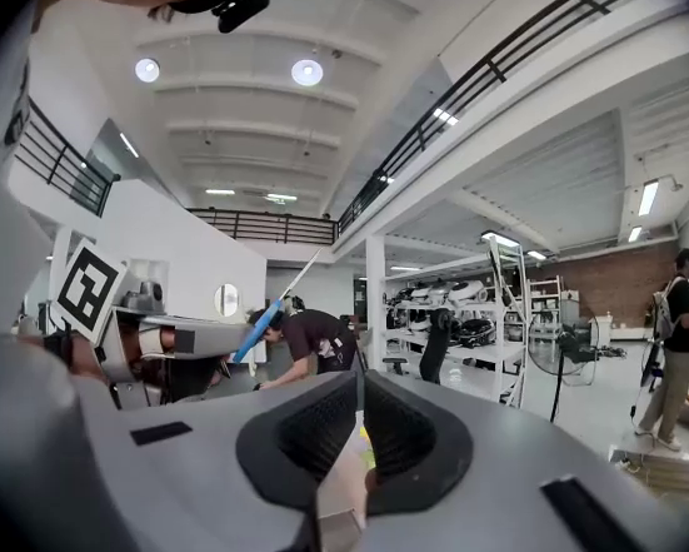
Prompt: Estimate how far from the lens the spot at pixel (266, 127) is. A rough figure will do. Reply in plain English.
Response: I'd say 4.7 meters.

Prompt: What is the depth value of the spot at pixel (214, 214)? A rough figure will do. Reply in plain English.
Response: 4.7 meters, roughly.

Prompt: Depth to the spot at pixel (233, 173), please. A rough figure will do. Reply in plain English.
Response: Maybe 6.5 meters.

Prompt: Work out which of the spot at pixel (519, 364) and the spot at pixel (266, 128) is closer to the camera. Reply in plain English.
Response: the spot at pixel (519, 364)

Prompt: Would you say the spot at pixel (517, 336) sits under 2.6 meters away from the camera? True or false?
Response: false

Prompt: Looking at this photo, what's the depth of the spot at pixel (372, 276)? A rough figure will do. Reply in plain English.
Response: Close to 3.1 meters.

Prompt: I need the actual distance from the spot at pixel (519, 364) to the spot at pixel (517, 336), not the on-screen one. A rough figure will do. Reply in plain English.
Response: Around 4.4 meters, point to point.

